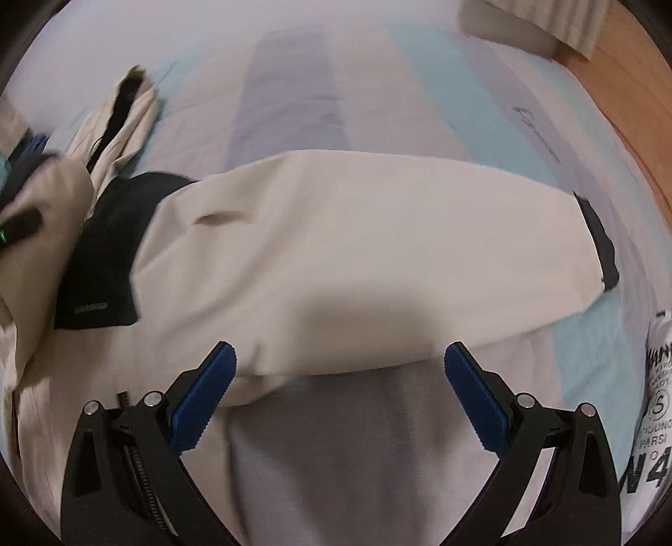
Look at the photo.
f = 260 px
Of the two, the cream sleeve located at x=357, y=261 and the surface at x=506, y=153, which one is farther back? The surface at x=506, y=153, by depth.
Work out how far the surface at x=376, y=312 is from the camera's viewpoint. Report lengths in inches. It's about 6.1 in away.
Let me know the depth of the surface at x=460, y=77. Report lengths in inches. 12.5 in, roughly.
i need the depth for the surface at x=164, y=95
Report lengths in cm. The camera is 32.2 cm from the surface at x=164, y=95.
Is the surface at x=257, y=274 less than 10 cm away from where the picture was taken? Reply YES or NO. NO
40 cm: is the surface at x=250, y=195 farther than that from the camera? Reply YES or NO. NO
